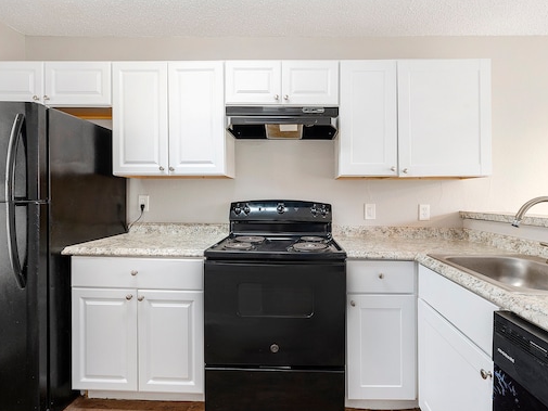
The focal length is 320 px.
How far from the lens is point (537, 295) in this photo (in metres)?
0.95

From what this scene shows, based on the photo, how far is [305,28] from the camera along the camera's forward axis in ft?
7.43

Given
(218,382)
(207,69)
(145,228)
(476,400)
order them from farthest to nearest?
(145,228), (207,69), (218,382), (476,400)

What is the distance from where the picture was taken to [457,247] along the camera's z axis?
190 cm

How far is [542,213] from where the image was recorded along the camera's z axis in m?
2.29

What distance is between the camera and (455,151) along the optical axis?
1.96 m

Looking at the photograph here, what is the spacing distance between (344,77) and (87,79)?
1.68 m

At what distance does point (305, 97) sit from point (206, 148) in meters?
0.71

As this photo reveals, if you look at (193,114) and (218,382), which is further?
(193,114)

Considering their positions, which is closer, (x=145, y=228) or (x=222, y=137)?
(x=222, y=137)

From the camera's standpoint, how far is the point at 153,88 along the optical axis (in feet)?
6.83

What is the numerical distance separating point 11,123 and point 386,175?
206 centimetres

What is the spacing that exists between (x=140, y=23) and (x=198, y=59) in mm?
431

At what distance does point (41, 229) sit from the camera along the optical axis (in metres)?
1.65

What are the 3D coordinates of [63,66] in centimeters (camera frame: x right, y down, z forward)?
(-138, -92, 214)

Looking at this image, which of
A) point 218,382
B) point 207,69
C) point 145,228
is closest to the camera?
point 218,382

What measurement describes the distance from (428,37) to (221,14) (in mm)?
1508

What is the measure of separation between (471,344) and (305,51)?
2.13m

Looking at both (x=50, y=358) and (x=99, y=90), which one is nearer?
(x=50, y=358)

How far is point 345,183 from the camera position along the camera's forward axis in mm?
2349

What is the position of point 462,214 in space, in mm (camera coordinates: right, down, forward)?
(1386, 63, 2277)

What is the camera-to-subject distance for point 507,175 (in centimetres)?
230

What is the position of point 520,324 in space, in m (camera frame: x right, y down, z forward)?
(0.70, 0.34, 0.88)
